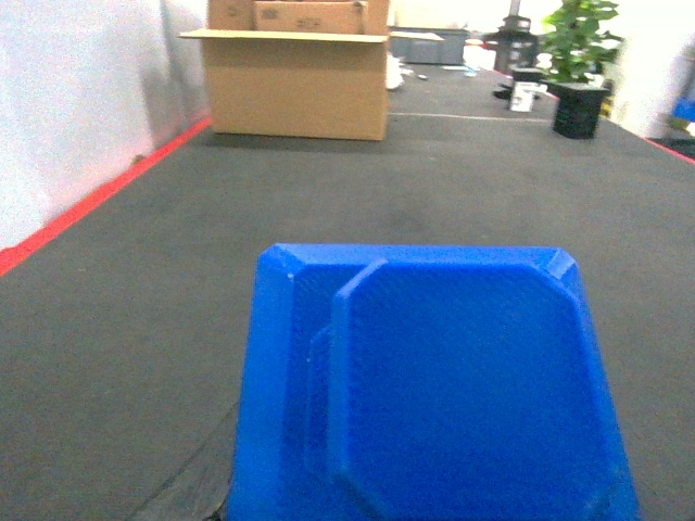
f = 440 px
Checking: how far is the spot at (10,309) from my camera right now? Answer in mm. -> about 501 mm
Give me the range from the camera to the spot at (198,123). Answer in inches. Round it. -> about 50 in
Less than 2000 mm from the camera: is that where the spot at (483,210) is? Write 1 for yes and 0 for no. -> 1
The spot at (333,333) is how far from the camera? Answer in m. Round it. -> about 0.06 m
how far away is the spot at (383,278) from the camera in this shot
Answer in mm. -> about 65 mm
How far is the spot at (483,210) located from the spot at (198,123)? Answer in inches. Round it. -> about 36 in
